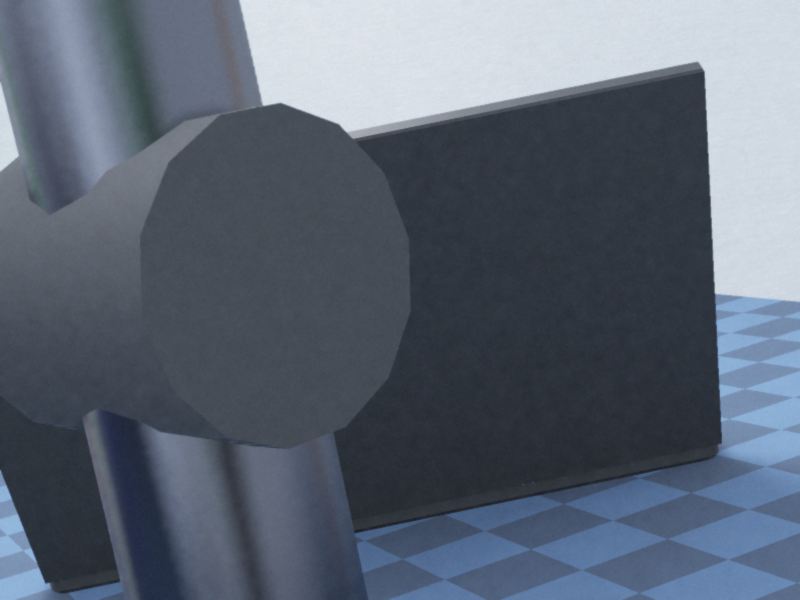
Comparing the spot at pixel x=2, y=295 with the spot at pixel x=437, y=310, the nearer to the camera is the spot at pixel x=2, y=295.
From the look of it, the spot at pixel x=0, y=495 is 94.2 centimetres from the camera.
The spot at pixel x=732, y=401 lies at roughly 82.5 centimetres from the camera.
The segment joining the spot at pixel x=437, y=310 and the spot at pixel x=2, y=295 has a length of 31.3 centimetres.
In camera coordinates, the spot at pixel x=203, y=552 has a depth of 36.5 centimetres.
